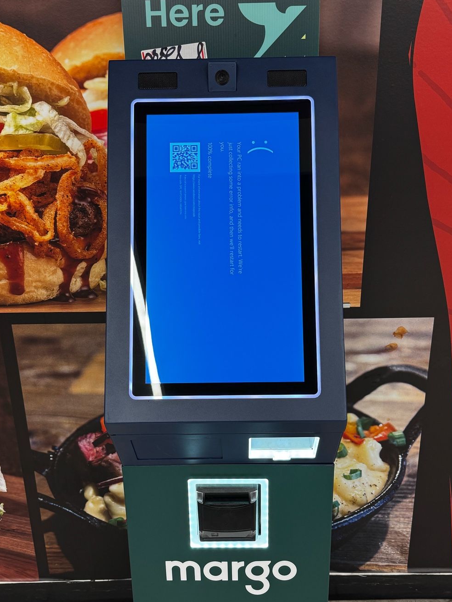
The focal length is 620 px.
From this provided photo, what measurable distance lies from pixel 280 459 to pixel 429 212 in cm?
98

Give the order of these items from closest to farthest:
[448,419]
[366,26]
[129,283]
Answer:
[129,283] < [366,26] < [448,419]

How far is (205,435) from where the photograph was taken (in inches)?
51.3

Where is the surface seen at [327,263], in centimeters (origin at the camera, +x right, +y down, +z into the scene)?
(22, -8, 134)

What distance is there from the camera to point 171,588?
150 cm

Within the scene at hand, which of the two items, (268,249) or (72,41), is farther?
(72,41)

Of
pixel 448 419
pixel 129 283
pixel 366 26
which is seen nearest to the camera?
pixel 129 283

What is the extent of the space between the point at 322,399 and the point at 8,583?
5.50 ft

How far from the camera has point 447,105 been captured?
72.3 inches

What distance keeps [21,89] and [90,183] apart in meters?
0.32

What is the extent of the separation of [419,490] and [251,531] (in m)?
0.99

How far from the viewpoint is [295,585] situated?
4.89ft

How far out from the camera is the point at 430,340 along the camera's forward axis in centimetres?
202

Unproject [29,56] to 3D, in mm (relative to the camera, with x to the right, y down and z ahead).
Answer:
(-560, -697, 1803)

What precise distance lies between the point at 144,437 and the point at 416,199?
114cm

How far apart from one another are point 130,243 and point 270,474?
0.61 meters

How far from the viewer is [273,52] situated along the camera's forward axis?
172 centimetres

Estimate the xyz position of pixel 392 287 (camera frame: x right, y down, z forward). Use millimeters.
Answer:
(534, -41, 1984)

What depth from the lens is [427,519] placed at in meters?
2.21

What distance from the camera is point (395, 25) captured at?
1.78m

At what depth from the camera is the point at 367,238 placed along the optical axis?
195cm

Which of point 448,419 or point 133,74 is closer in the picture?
point 133,74

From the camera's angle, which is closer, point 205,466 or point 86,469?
point 205,466
